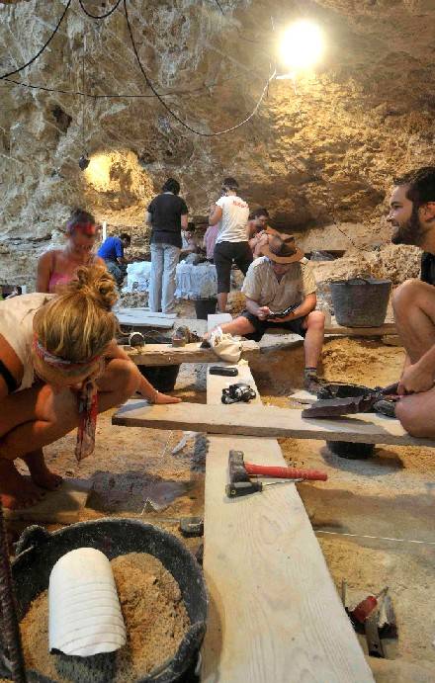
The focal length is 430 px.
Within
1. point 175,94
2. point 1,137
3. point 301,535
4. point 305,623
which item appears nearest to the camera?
point 305,623

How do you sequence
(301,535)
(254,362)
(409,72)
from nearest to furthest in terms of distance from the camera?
1. (301,535)
2. (254,362)
3. (409,72)

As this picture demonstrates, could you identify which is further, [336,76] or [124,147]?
[124,147]

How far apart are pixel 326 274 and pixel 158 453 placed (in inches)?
163

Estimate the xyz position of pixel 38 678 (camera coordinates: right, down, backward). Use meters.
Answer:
(-0.36, 0.68, -0.86)

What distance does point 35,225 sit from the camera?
11477 mm

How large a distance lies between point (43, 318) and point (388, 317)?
4.56 m

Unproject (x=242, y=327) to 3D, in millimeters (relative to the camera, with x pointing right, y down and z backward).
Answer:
(255, -140, -4309)

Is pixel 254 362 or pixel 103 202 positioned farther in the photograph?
pixel 103 202

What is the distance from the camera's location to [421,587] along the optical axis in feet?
5.52

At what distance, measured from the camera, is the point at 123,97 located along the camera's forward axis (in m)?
8.30

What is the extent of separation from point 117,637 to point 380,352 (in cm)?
434

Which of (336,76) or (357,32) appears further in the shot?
(336,76)

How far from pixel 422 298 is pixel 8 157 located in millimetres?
12137

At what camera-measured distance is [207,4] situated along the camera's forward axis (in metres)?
6.20

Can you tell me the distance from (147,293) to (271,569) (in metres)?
6.81

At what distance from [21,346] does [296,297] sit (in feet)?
10.4

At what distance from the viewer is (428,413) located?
79.4 inches

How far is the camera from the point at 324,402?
2.41m

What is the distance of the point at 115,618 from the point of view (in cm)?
100

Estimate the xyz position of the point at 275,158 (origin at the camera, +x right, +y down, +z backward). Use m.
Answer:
(1.07, -3.39, -7.90)

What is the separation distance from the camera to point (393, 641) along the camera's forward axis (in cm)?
145

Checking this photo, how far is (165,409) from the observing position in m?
2.46
